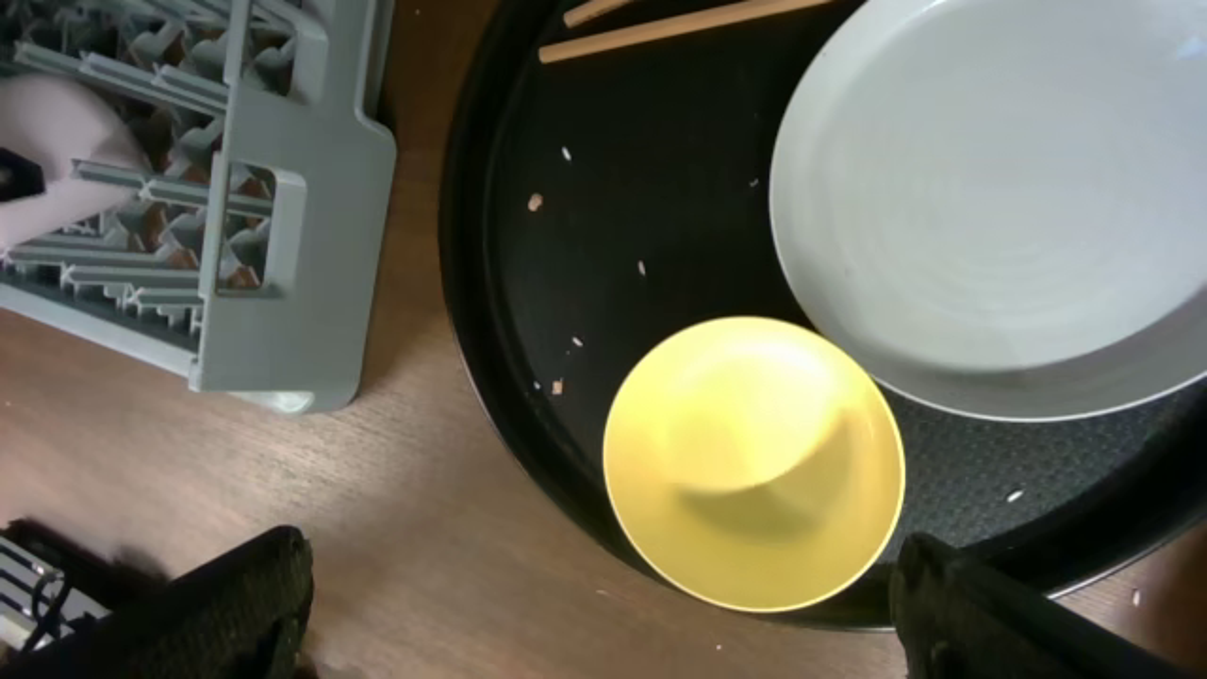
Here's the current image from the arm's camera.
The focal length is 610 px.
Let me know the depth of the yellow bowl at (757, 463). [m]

0.288 meters

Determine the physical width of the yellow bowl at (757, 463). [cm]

11.9 centimeters

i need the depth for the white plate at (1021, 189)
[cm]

24.8 centimeters

